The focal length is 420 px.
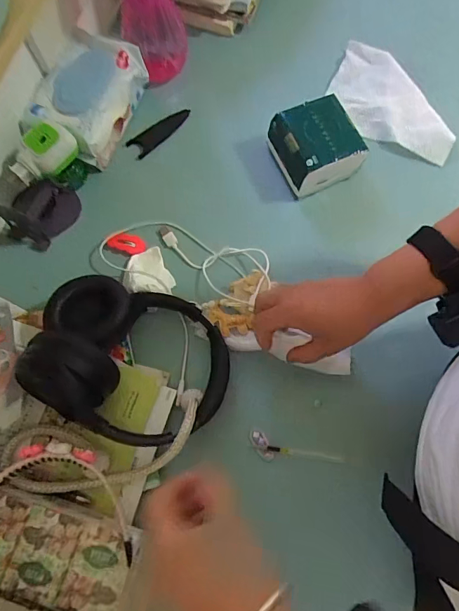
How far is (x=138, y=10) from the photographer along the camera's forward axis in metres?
0.534

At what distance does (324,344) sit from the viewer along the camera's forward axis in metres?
0.406

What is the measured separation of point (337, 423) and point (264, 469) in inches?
3.69

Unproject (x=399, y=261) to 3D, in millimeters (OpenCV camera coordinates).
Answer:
(154, -40, 376)

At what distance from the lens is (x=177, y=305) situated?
0.480 meters

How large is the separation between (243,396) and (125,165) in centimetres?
35.2

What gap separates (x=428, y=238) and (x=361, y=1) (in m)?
0.723

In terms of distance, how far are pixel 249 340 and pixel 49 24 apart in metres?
0.462

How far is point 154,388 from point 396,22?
0.939m

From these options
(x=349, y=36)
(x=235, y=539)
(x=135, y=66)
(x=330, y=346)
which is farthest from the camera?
(x=349, y=36)

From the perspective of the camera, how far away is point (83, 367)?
0.394 m

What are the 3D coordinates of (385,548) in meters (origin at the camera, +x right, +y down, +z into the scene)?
(0.145, 0.226, 0.386)

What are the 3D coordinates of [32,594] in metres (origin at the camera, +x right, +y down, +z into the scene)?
(-0.171, 0.251, 0.361)

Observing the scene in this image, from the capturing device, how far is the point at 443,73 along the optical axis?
1.036 metres

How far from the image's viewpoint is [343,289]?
39.6 centimetres

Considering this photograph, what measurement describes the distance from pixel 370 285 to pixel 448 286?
0.064m

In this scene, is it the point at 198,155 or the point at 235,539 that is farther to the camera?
the point at 198,155

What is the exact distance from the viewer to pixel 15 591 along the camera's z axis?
1.188 feet

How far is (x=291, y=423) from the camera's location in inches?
18.26

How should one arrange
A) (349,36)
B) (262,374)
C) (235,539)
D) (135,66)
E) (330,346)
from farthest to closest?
(349,36), (135,66), (262,374), (330,346), (235,539)

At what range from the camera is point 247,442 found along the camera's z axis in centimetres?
45.8

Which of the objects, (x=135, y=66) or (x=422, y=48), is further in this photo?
(x=422, y=48)

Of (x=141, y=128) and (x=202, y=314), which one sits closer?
(x=202, y=314)
